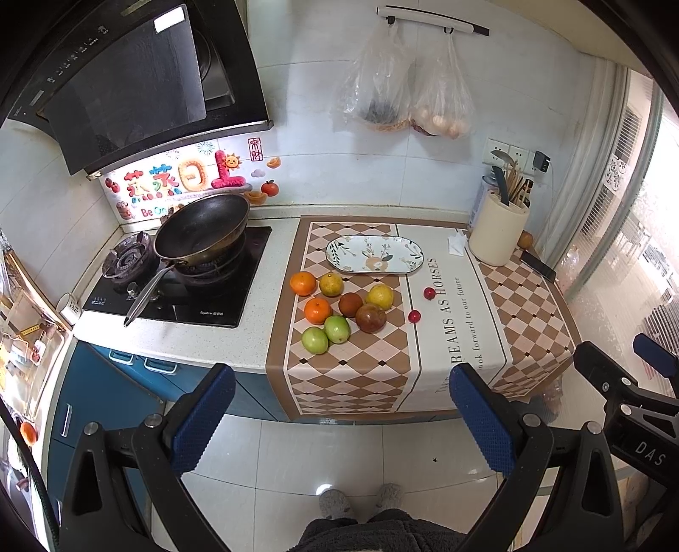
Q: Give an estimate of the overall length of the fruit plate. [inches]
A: about 11 inches
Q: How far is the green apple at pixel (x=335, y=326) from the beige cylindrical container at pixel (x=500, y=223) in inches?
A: about 22 inches
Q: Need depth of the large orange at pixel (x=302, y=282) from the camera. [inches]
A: about 25 inches
